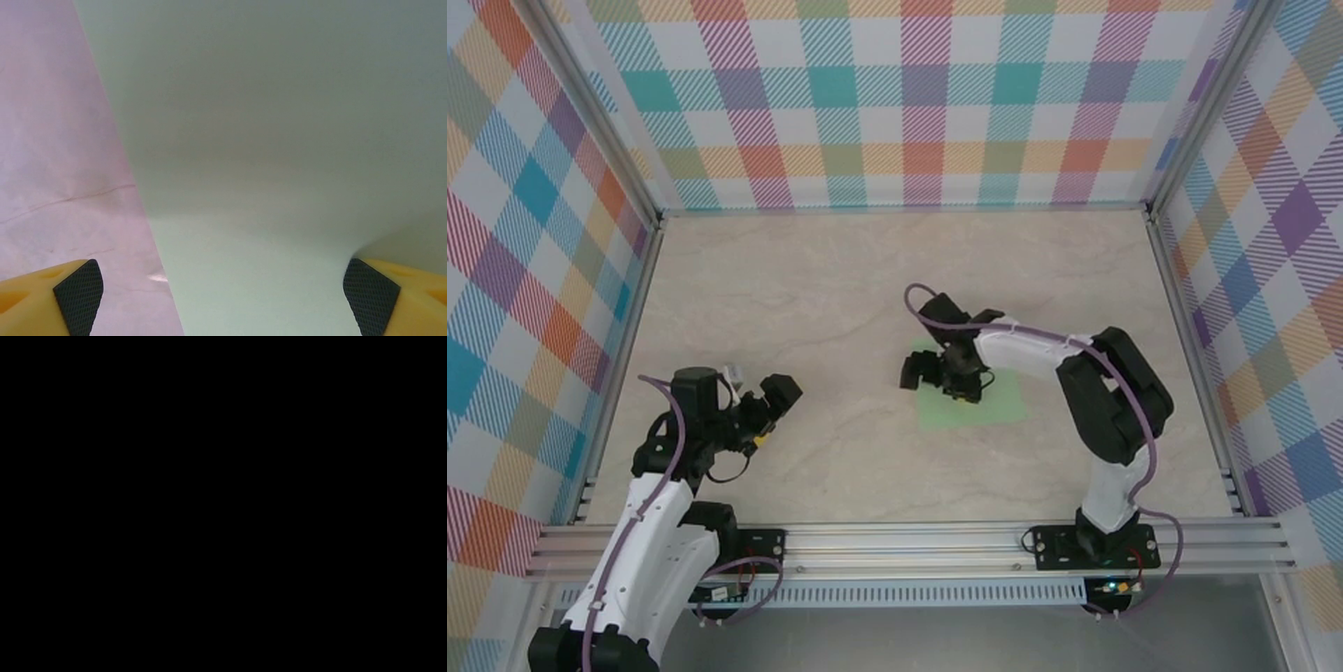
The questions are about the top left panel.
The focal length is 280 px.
Point (227,242) and point (434,89): which of them is farther from the lens?
(A) point (227,242)
(B) point (434,89)
=> A
The sheet at (279,140) and point (258,317): which of them is farther from the lens?
(A) the sheet at (279,140)
(B) point (258,317)
=> B
how far between the sheet at (279,140) and point (345,218)
(A) 3.1 cm
(B) 5.5 cm
(C) 1.8 cm
=> A
Could you estimate how far point (345,218) is from the camera?
(A) 17.8 cm
(B) 12.2 cm
(C) 5.7 cm
(D) 8.3 cm
=> D
how far point (227,242) from point (258,317)
(A) 1.7 cm
(B) 3.7 cm
=> B
What's the z-distance of point (185,120) from the camera?
(A) 8.7 cm
(B) 1.0 cm
(C) 4.2 cm
(D) 2.1 cm
=> A
